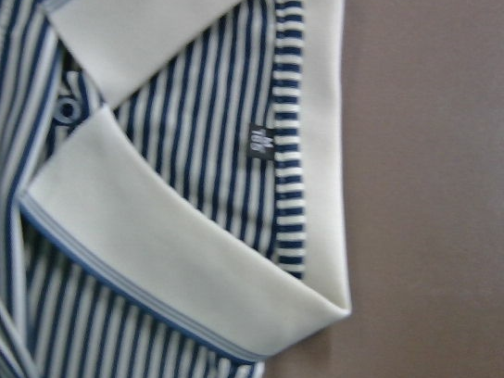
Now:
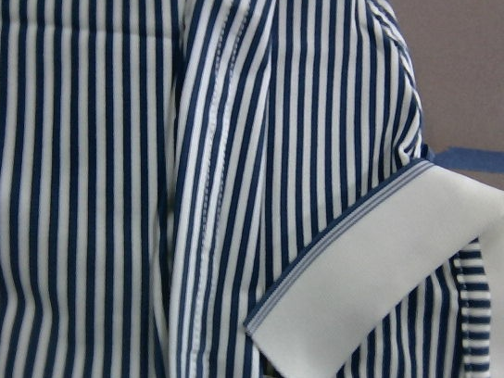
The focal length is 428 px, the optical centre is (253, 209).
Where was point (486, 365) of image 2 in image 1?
[294, 98]
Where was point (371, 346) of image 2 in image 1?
[186, 70]
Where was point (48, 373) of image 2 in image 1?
out of view
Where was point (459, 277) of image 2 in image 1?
[279, 11]
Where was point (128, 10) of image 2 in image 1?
out of view
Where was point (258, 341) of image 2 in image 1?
[57, 24]
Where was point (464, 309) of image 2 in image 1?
[281, 44]
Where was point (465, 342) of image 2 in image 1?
[276, 74]
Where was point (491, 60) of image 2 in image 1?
out of view
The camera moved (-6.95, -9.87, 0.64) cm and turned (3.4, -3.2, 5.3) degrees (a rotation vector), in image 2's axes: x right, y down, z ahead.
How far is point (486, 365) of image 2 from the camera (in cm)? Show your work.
In image 1: (294, 98)
Lens distortion: small
Without the rotation = (294, 98) rotated by (-3.4, 3.2, -5.3) degrees = (308, 120)
Parallax in y = 120 - 365 = -245 px
Pixels from centre = 120 - 209 = -89 px
Depth = (focal length * move down - pixels from centre * move ahead) / parallax = (428 * (-9.87) - (-89) * 0.64) / (-245) = (-4224.36 - (-56.96)) / (-245) = -4167.4 / (-245) = 17.0 cm
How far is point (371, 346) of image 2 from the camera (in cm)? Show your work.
In image 1: (186, 70)
Lens distortion: small
Without the rotation = (186, 70) rotated by (-3.4, 3.2, -5.3) degrees = (200, 104)
Parallax in y = 104 - 346 = -242 px
Pixels from centre = 104 - 209 = -105 px
Depth = (focal length * move down - pixels from centre * move ahead) / parallax = (428 * (-9.87) - (-105) * 0.64) / (-242) = (-4224.36 - (-67.2)) / (-242) = -4157.16 / (-242) = 17.2 cm
